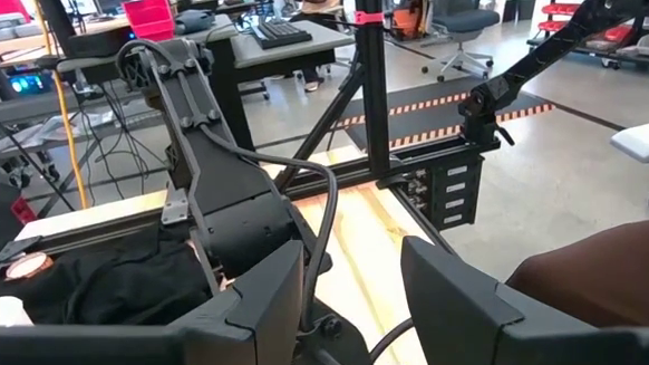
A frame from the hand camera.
Work out which of the point at x=257, y=77 and the point at x=308, y=193 is closer to the camera. Tell me briefly.
The point at x=308, y=193 is closer.

Depth-wise, the point at x=132, y=111 or the point at x=572, y=201: which comes first? Tell me briefly.
The point at x=572, y=201 is nearer.

camera to the point at x=173, y=353 distance pls
Tell me briefly.
Around 3.4 cm.

Is the separation between the point at x=451, y=175 and the camera under 40 cm? Return a boolean.
False

Depth reading at the point at x=104, y=178? Tell me briefly.
Approximately 253.6 cm.

